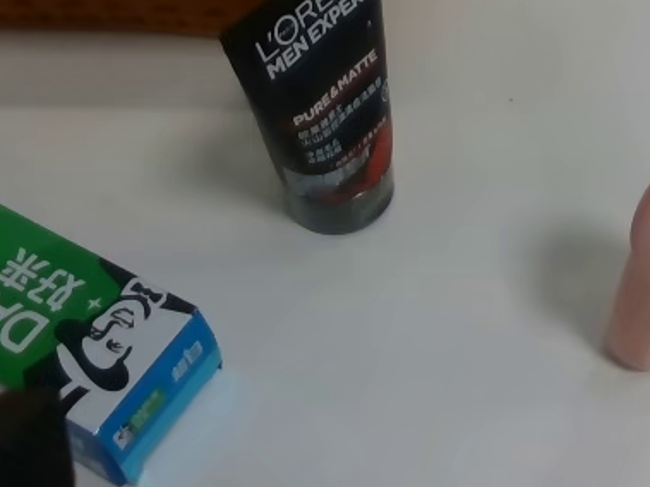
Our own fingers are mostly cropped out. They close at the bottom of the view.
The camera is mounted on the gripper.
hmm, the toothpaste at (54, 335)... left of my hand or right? Left
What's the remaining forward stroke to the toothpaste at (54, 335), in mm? 220 millimeters
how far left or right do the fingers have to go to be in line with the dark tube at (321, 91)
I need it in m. Left 0.058 meters
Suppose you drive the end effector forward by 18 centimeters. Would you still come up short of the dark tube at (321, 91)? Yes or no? Yes
